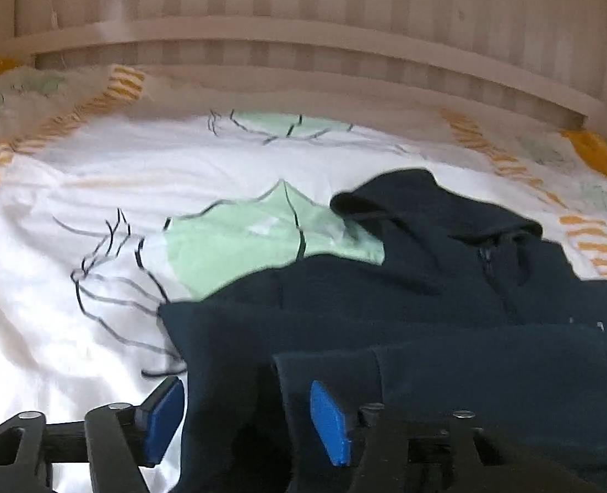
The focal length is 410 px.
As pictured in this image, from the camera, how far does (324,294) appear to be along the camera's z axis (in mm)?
269

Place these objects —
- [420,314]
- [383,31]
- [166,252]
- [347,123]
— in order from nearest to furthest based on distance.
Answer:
[420,314] < [166,252] < [347,123] < [383,31]

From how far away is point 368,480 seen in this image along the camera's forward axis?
2.60 inches

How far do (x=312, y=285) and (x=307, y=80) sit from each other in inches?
33.90

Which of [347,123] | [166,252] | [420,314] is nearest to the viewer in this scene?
[420,314]

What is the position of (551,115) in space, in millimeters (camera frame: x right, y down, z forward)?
(770, -419, 1054)

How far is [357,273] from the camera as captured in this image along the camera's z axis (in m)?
0.29

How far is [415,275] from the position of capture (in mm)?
295

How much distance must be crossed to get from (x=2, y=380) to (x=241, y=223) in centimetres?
25.7

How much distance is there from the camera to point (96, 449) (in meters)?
0.07

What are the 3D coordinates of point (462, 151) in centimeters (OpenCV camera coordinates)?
(30.1, -18.2, 71.8)

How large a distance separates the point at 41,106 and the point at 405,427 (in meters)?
0.87

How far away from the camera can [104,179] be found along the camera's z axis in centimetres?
42.2

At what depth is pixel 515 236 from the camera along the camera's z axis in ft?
1.21

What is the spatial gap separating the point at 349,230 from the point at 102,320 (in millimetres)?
242

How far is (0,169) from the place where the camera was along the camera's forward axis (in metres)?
0.42

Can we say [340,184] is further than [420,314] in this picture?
Yes

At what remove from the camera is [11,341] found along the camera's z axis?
180 mm

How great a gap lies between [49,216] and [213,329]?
256 mm

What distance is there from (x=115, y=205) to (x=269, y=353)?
0.27m

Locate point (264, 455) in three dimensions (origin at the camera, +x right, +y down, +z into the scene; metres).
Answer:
(-0.013, 0.078, 0.140)

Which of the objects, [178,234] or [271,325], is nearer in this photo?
[271,325]

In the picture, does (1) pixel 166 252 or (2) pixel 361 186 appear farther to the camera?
(2) pixel 361 186
